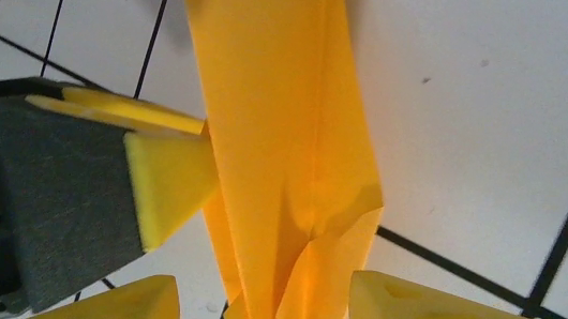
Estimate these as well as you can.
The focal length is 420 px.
Operator: Compute the x-y correction (tool frame, no approach) needed to point the gripper at the tile located at (x=475, y=57). Give it in cm. Answer in a sentence.
Robot: Move the gripper 7.3 cm right and 3.4 cm up.
Operator: Robot, how far forward along the gripper's pointing direction is the tile located at (x=475, y=57) from your fingertips in cm? Tell me briefly.
Robot: About 7.1 cm, forward only.
